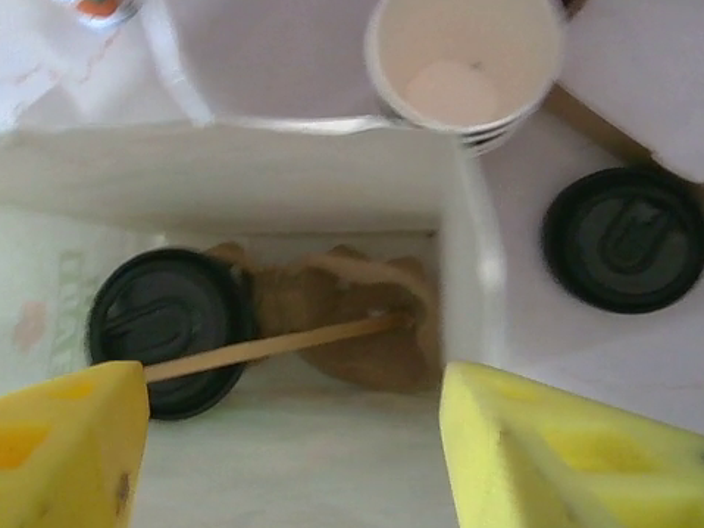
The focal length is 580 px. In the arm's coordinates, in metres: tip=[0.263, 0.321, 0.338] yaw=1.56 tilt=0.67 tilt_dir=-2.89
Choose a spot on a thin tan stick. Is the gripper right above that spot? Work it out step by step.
Thin tan stick: at (246, 352)
Where the gripper would land: (386, 313)
Gap right in the image ≈ -0.061 m
Gap up in the image ≈ -0.014 m
Image right, in the arm's axes = (cos(yaw), sin(yaw)) = (cos(1.56), sin(1.56)) = (0.011, 1.000)
Image up, in the arm's axes = (-sin(yaw), cos(yaw)) = (-1.000, 0.011)
Move = gap right × image right + gap up × image up = -0.061 × (0.011, 1.000) + (-0.014) × (-1.000, 0.011) = (0.013, -0.061) m
Goal = tip + move = (0.263, 0.321) + (0.013, -0.061) = (0.276, 0.260) m
Distance to move = √(0.013² + (-0.061)²) = 0.062 m
Lined up (within 0.02 m)? 0.062 ≥ 0.02, so no
